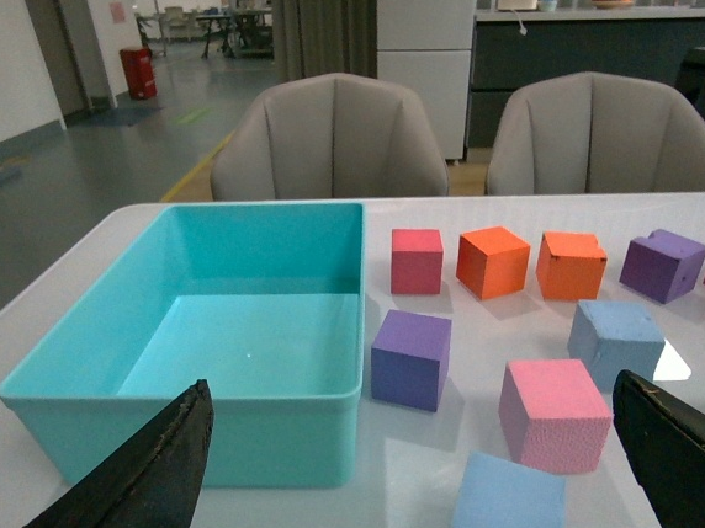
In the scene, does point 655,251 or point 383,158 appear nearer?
point 655,251

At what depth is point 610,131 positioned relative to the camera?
3.311 ft

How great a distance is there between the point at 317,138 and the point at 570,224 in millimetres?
546

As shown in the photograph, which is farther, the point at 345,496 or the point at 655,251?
the point at 655,251

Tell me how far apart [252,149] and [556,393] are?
815 millimetres

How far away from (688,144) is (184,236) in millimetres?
947

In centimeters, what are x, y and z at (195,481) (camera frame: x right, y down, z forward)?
(-2.9, 4.0, 9.0)

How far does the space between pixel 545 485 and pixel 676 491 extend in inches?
9.36

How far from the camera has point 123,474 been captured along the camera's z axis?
0.072 meters

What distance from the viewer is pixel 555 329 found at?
526mm

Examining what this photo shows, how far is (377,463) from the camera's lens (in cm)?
38.4

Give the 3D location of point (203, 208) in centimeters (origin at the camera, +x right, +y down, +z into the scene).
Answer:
(-17.5, -6.5, 58.3)

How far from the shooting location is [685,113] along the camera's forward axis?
966mm

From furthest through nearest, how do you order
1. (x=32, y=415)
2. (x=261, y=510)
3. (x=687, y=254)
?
(x=687, y=254)
(x=261, y=510)
(x=32, y=415)

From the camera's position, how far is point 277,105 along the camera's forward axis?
103.7 centimetres

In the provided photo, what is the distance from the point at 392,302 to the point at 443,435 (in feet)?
0.661

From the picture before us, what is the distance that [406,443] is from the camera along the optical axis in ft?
1.310

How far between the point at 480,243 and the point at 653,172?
2.138 ft

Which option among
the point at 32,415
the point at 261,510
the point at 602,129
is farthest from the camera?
the point at 602,129

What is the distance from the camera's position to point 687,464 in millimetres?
79

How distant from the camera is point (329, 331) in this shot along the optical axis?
52.9cm

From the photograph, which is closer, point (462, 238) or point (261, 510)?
point (261, 510)

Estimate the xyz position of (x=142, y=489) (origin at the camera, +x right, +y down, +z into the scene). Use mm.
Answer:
(-31, 34, 72)
